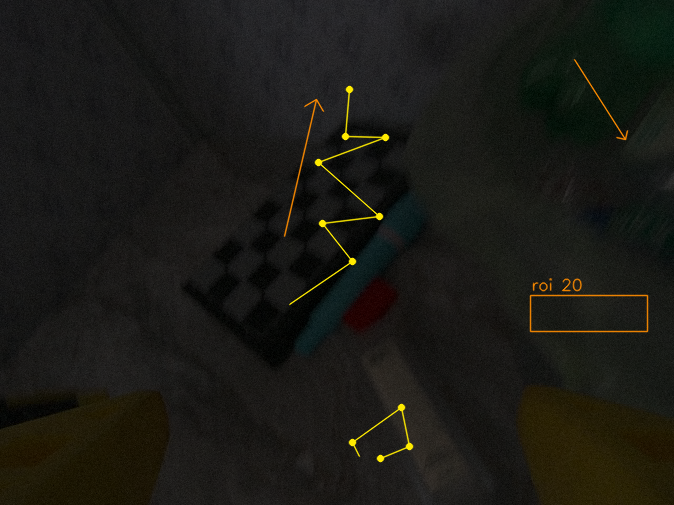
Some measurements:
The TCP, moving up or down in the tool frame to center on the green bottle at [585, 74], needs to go 6.6 centimetres up.
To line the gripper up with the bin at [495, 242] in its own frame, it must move 1.4 centimetres up.
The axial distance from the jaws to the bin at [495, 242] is 6.2 centimetres.
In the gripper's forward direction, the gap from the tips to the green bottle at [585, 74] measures 16.0 centimetres.
